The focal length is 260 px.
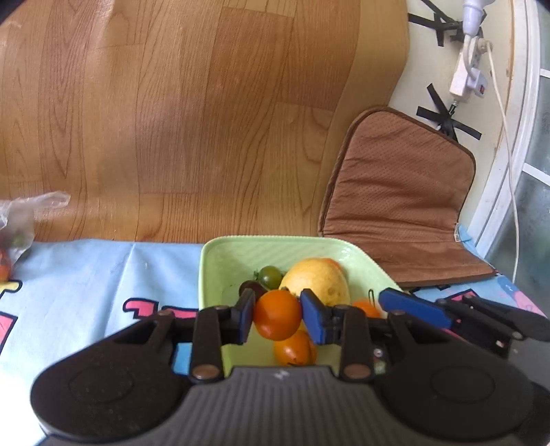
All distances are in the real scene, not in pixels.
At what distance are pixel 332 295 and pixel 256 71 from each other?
0.27 metres

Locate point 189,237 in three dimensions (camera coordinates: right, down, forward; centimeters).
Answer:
(-13.3, 0.2, 35.2)

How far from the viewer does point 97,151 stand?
0.893ft

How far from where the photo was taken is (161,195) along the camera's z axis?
33.8 centimetres

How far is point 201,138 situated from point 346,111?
208mm

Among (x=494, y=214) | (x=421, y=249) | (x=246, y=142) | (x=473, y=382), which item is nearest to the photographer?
(x=473, y=382)

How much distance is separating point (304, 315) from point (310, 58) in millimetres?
301

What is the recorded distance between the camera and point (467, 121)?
40.0 cm

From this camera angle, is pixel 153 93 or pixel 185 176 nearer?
pixel 153 93

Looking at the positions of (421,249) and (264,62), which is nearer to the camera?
(264,62)

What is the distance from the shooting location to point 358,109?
33.6 cm

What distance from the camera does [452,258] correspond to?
16.06 inches

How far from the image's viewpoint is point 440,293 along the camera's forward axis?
1.027ft

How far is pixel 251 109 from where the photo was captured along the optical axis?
30.1cm

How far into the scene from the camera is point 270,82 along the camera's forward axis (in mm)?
281

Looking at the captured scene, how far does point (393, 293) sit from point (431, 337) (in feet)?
0.34

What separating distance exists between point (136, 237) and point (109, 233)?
0.04 metres

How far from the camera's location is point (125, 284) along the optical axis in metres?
0.23

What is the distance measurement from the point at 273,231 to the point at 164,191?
0.586ft

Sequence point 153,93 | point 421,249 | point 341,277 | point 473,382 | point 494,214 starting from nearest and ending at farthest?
1. point 473,382
2. point 341,277
3. point 153,93
4. point 421,249
5. point 494,214

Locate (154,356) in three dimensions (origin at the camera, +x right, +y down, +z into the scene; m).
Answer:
(-0.037, 0.035, 0.062)

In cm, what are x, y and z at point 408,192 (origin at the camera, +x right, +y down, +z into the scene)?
(23.0, -7.9, 42.2)

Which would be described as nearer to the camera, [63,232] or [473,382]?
[473,382]
